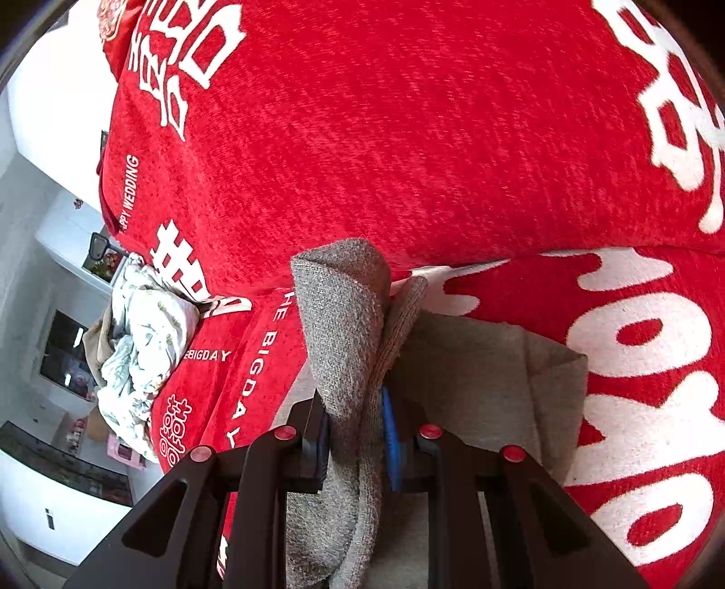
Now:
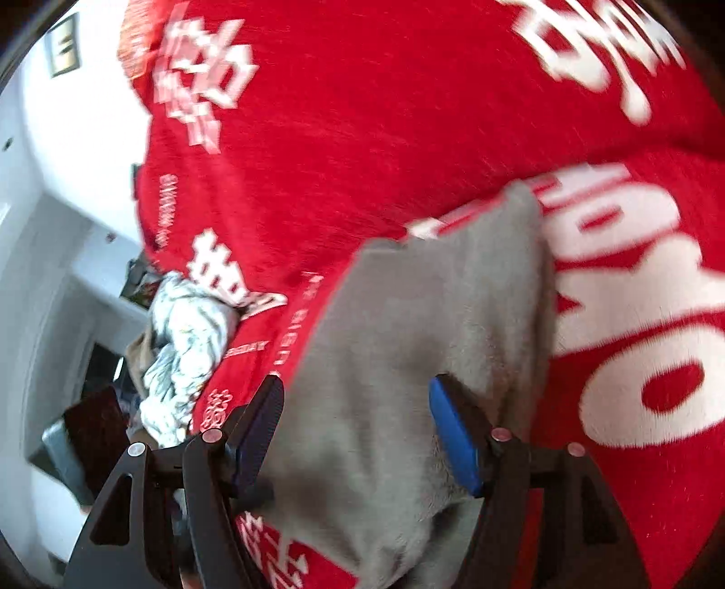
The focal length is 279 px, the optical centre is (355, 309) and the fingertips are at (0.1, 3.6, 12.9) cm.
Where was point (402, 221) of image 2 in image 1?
[410, 266]
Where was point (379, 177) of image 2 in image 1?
[394, 220]
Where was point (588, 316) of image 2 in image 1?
[605, 449]
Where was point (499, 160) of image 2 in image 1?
[554, 233]
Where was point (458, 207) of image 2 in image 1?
[482, 264]
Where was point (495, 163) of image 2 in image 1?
[548, 236]
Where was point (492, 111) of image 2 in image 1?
[570, 178]
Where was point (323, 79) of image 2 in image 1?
[336, 71]
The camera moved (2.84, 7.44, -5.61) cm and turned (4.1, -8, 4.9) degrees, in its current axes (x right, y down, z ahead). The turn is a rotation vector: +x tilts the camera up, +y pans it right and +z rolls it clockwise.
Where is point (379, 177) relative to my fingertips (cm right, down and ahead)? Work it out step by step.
Same point in image 1: (394, 220)
Lens distortion: too large to triangulate
Depth ≈ 25.6 cm
Right of the camera ≈ 2.3 cm
Down from the camera ≈ -13.1 cm
Offset = (right, down, depth) - fingertips = (2.3, -13.1, 25.6) - (0.1, 3.6, 12.9) = (2.2, -16.7, 12.7) cm
Between the fingers? no
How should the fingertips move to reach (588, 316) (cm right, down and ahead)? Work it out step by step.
Same point in image 1: (605, 449)
Lens distortion: too large to triangulate
Depth ≈ 12.6 cm
Right of the camera ≈ 14.2 cm
Down from the camera ≈ 0.5 cm
Offset = (right, down, depth) - fingertips = (14.2, 0.5, 12.6) - (0.1, 3.6, 12.9) = (14.1, -3.1, -0.3) cm
Between the fingers? no
